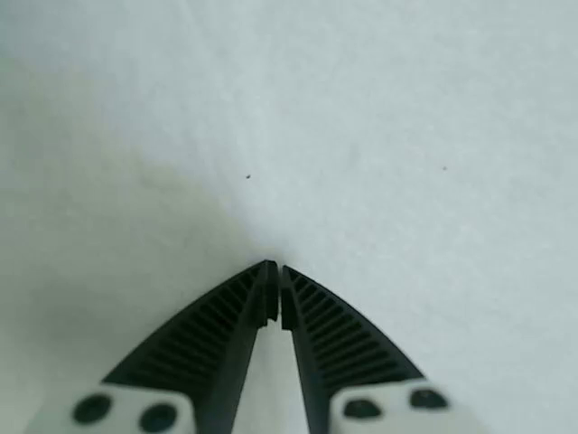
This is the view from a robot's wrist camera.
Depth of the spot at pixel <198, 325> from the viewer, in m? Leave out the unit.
0.097
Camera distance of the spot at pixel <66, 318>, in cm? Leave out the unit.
12.0
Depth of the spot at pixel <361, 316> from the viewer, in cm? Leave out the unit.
10.1
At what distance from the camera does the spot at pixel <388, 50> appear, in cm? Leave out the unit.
11.2
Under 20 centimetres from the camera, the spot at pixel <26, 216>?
yes
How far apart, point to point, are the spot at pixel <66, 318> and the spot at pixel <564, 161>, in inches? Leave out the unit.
6.1
